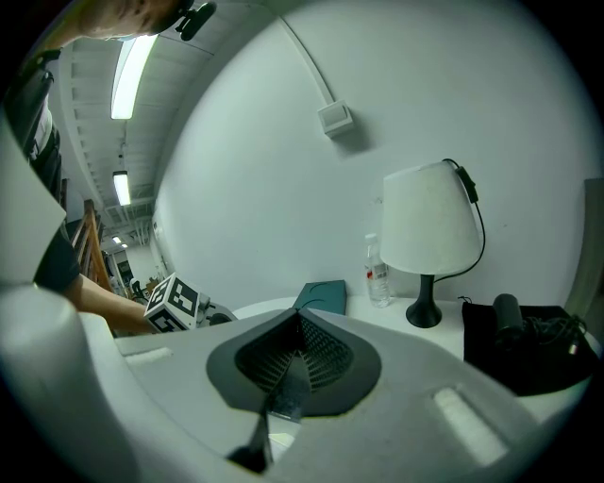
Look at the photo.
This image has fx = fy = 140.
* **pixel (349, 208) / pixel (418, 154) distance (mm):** 254
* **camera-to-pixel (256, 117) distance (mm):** 495
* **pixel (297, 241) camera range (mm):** 552
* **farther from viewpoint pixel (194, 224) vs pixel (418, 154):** pixel (194, 224)
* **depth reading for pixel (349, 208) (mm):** 424
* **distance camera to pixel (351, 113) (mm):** 334
